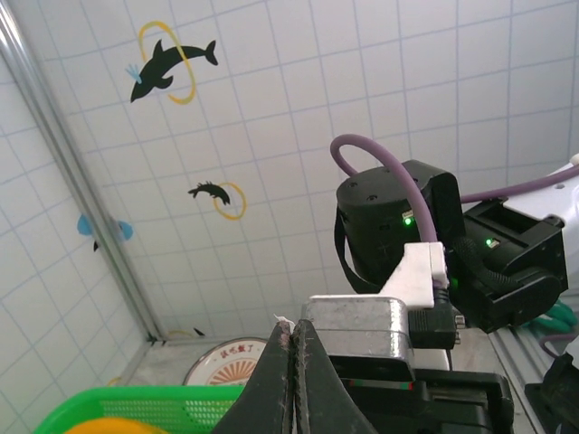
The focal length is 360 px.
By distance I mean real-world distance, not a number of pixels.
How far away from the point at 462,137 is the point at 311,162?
0.260 metres

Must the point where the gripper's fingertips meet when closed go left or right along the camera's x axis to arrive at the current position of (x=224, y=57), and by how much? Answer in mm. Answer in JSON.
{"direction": "left", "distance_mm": 108}

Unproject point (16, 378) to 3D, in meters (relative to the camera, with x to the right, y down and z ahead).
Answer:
(-0.429, 0.252, 0.554)

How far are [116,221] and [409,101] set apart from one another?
24.77 inches

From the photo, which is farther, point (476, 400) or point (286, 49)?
point (286, 49)

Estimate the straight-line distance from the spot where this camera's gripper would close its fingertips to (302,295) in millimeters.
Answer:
700

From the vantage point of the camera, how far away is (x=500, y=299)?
8.66 inches

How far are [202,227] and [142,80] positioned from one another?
0.980 feet

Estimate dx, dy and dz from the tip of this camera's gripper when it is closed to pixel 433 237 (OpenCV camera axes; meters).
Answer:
(0.075, -0.023, 0.089)

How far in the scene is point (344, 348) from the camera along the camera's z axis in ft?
0.418

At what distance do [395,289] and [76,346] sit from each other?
2.365 ft

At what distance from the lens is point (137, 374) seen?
2.440ft

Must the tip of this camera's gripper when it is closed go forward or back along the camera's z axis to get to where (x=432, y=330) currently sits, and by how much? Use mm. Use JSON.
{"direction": "forward", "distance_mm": 29}

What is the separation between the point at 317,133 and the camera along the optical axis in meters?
0.624

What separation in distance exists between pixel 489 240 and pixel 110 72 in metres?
0.651

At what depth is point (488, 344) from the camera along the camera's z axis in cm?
61.7

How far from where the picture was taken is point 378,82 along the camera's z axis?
1.888 ft

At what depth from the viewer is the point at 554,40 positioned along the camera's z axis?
0.519m

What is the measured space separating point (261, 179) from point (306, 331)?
1.979 feet

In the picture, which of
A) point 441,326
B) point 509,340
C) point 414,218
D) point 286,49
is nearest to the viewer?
point 441,326

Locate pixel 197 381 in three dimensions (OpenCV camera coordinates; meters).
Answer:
(-0.173, 0.308, 0.670)

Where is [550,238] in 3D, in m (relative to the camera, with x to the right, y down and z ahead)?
(0.172, 0.013, 0.231)

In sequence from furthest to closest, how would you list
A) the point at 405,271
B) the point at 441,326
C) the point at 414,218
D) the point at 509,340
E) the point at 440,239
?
the point at 509,340
the point at 440,239
the point at 414,218
the point at 405,271
the point at 441,326

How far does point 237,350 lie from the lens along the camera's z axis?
72.1 cm

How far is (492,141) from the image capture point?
0.592 metres

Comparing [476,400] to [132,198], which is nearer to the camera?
[476,400]

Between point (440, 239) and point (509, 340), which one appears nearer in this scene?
point (440, 239)
